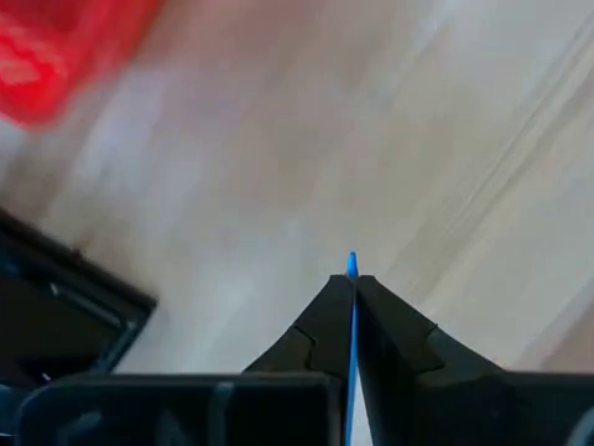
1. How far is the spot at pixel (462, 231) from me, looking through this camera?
Depth: 7.0 in.
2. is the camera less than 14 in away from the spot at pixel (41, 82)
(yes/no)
Yes
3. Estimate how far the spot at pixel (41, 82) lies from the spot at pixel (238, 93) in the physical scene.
About 2.8 in, straight-line.
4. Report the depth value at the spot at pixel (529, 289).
Maybe 7.4 in.
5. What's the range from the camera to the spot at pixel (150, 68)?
The depth is 6.1 in.
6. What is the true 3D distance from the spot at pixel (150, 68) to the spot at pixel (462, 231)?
Estimated: 5.8 in.
